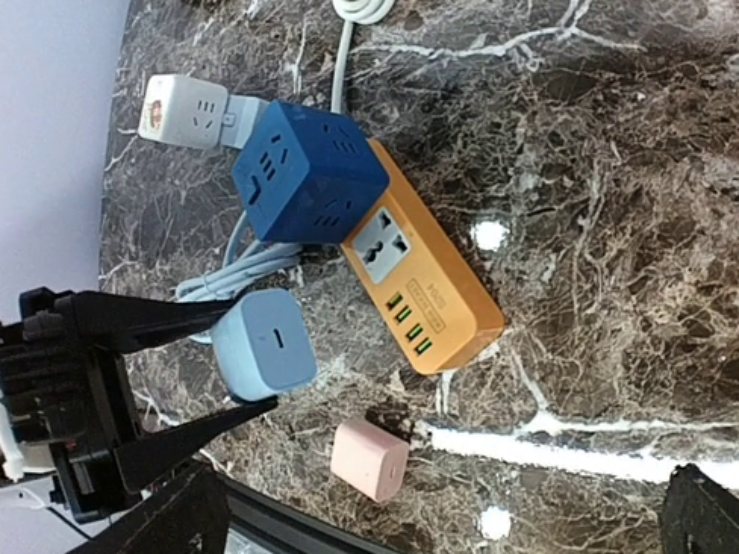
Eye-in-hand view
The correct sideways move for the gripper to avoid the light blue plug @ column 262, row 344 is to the right.
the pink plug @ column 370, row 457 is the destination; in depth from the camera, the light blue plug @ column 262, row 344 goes farther
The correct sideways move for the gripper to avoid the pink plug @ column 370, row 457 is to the right.
